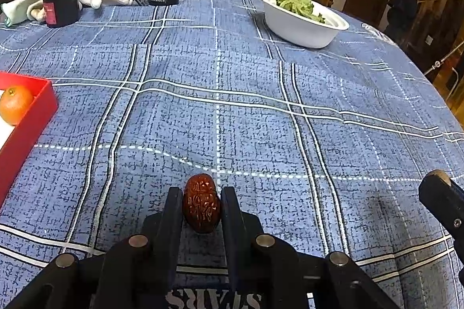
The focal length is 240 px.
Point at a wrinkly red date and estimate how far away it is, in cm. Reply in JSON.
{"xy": [201, 208], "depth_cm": 11.0}
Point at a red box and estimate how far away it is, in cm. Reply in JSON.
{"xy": [27, 132], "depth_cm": 14.0}
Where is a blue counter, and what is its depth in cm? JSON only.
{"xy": [292, 116], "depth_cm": 20.6}
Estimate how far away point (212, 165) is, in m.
0.161
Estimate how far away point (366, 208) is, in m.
0.146
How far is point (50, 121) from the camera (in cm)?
17.0
